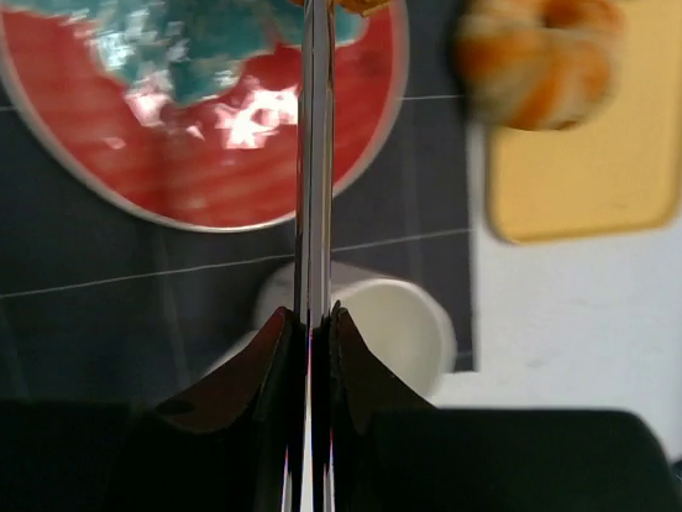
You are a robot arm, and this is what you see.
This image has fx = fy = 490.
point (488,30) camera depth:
30.9 centimetres
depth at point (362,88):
30.4 centimetres
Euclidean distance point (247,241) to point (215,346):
7.0 centimetres
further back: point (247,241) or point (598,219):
point (598,219)
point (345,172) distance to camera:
30.0 centimetres
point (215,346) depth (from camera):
30.5 centimetres
